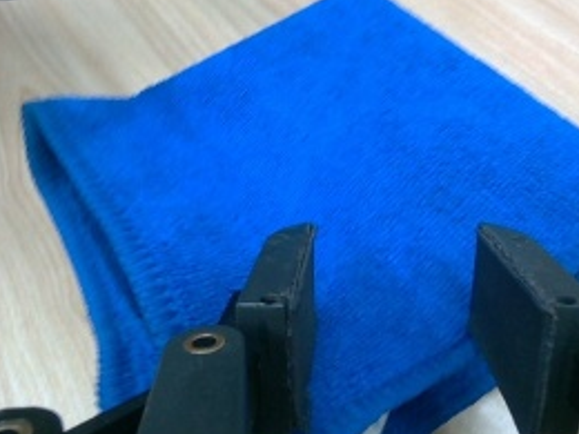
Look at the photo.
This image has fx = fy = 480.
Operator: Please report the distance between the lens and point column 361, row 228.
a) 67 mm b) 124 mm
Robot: b) 124 mm
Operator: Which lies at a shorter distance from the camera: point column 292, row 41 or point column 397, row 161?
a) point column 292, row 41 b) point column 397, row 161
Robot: b) point column 397, row 161
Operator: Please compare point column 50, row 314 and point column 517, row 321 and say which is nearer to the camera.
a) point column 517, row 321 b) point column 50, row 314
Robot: a) point column 517, row 321
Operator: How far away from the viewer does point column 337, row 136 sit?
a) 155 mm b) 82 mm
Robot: a) 155 mm
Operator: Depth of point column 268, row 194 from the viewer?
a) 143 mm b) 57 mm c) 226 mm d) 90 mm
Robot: a) 143 mm
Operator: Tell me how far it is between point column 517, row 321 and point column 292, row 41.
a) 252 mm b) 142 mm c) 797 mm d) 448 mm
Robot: b) 142 mm
